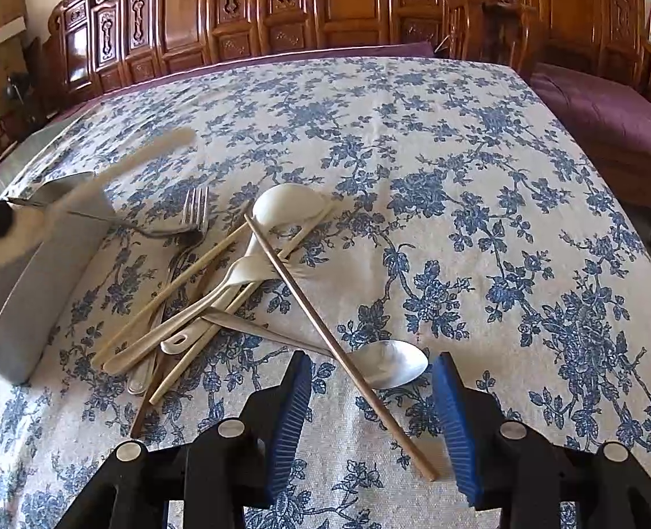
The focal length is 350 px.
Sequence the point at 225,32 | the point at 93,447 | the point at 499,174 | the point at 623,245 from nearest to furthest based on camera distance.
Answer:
the point at 93,447, the point at 623,245, the point at 499,174, the point at 225,32

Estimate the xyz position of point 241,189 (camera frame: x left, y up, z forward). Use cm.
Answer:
(7.8, 6.9, 31.5)

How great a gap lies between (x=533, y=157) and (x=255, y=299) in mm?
301

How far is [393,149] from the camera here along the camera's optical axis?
1.087 ft

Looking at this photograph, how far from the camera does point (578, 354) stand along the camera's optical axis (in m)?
0.16

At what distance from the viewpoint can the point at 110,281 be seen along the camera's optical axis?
0.26 m

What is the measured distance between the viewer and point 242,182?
322 millimetres

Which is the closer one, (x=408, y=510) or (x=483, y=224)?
(x=408, y=510)

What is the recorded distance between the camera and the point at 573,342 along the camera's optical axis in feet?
0.55

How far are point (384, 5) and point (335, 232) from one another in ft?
3.82

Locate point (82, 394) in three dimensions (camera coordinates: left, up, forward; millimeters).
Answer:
(170, -85, 187)

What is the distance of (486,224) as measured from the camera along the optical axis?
0.25 meters

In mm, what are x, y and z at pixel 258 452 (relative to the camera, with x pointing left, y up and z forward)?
(17, -43, 73)

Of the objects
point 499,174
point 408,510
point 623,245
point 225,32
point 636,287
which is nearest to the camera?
point 408,510

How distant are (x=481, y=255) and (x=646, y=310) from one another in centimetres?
13.4

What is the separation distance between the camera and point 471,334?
0.19 meters

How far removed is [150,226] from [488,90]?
1.573 ft

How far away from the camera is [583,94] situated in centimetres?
65.8

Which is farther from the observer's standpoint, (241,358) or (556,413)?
(241,358)

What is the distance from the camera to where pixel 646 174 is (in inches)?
23.36

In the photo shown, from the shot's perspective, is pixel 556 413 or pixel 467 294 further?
pixel 467 294

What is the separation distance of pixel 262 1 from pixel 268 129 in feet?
3.53

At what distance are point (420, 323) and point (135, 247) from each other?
24.4 centimetres
